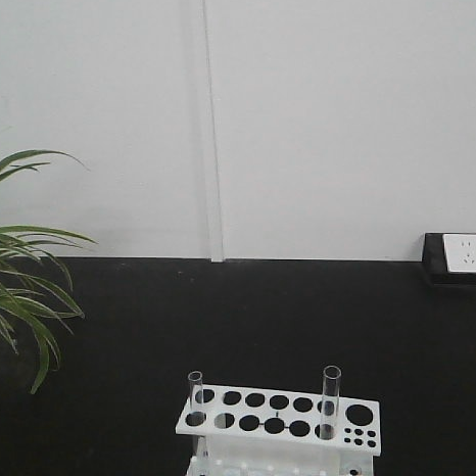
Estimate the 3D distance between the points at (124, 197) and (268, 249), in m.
0.32
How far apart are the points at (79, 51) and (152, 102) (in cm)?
15.4
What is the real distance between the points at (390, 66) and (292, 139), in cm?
22.2
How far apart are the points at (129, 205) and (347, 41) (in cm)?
54.0
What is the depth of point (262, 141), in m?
0.97
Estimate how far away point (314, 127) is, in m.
0.95
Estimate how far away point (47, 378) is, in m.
0.76
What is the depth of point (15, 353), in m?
0.80
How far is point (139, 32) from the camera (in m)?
0.89
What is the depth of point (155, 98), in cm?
94.1
